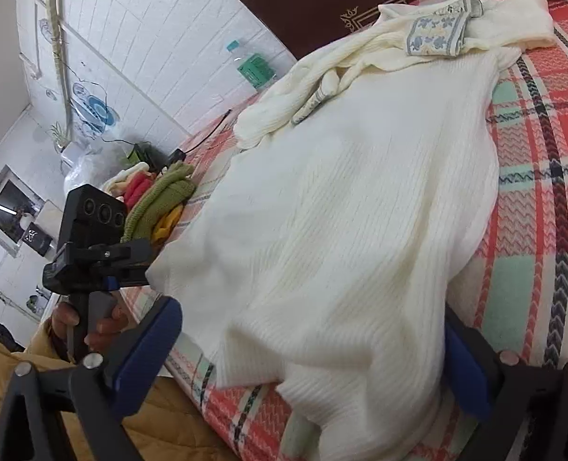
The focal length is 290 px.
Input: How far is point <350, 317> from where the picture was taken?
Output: approx. 10.8cm
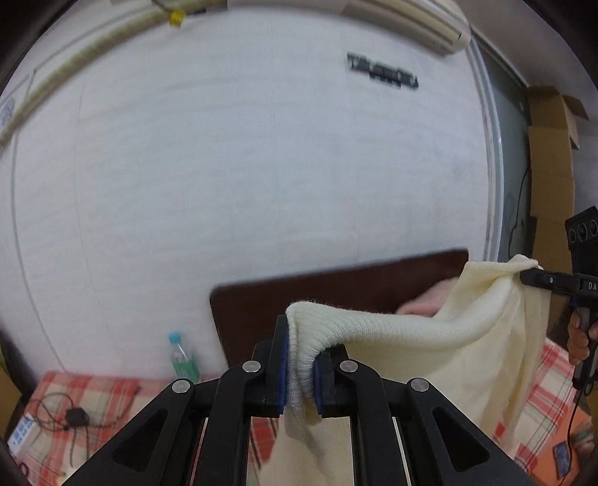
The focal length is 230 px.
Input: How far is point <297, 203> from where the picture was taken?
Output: approx. 50.1cm
